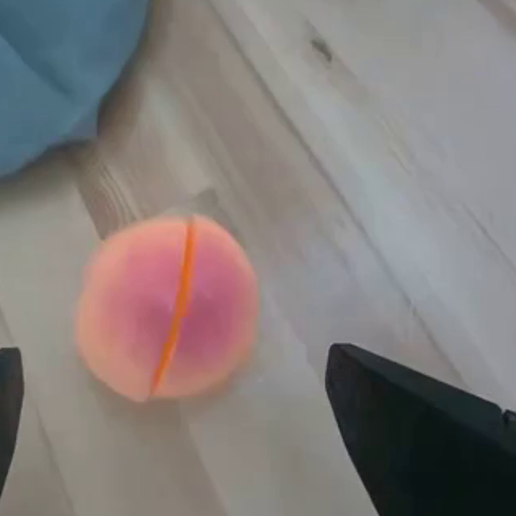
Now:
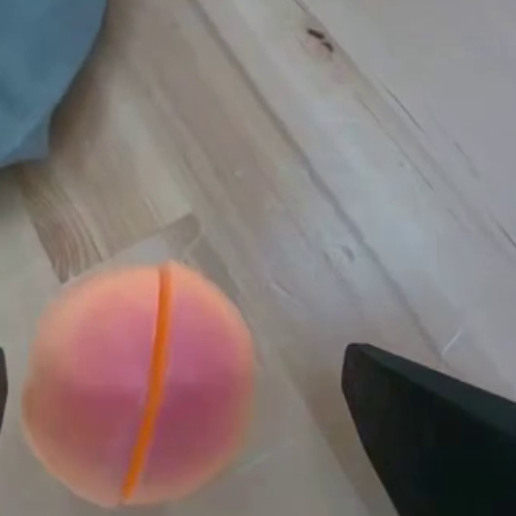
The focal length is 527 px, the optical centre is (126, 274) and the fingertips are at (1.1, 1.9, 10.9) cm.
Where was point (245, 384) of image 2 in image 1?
[250, 309]
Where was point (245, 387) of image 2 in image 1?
[250, 311]
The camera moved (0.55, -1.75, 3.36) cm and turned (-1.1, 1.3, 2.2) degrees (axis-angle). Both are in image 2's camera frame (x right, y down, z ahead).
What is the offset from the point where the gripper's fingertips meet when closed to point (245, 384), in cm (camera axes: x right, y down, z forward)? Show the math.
In image 1: (250, 309)
Lens distortion: small
Corrected for the turn = (250, 309) rotated by (1.1, -1.3, -2.2) degrees = (238, 294)
Shift in y = 294 − 384 = -90 px
Pixels from centre = 294 − 274 = 20 px
Depth = (focal length × move down − pixels from centre × move ahead) / shift = (527 × (-1.75) − 20 × 3.36) / (-90) = (-922.25 − 67.2) / (-90) = -989.45 / (-90) = 11.0 cm
Right of the camera = (x − centre x) × depth / focal length = (245 − 126) × 11.0 / 527 = 2.5 cm
Down from the camera = (y − centre y) × depth / focal length = (384 − 274) × 11.0 / 527 = 2.3 cm
Offset = (right, down, depth) − fingertips = (2.5, 2.3, 11.0) − (1.1, 1.9, 10.9) = (1.4, 0.4, 0.1) cm
Would closing now pinch that exact spot? yes
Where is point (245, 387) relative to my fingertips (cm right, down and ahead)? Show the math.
In image 1: (250, 311)
Lens distortion: small
Corrected for the turn = (250, 311) rotated by (1.1, -1.3, -2.2) degrees = (238, 296)
Shift in y = 296 − 387 = -91 px
Pixels from centre = 296 − 274 = 22 px
Depth = (focal length × move down − pixels from centre × move ahead) / shift = (527 × (-1.75) − 22 × 3.36) / (-91) = (-922.25 − 73.92) / (-91) = -996.17 / (-91) = 10.9 cm
Right of the camera = (x − centre x) × depth / focal length = (245 − 126) × 10.9 / 527 = 2.5 cm
Down from the camera = (y − centre y) × depth / focal length = (387 − 274) × 10.9 / 527 = 2.3 cm
Offset = (right, down, depth) − fingertips = (2.5, 2.3, 10.9) − (1.1, 1.9, 10.9) = (1.4, 0.4, 0.0) cm
Would closing now pinch that exact spot? yes
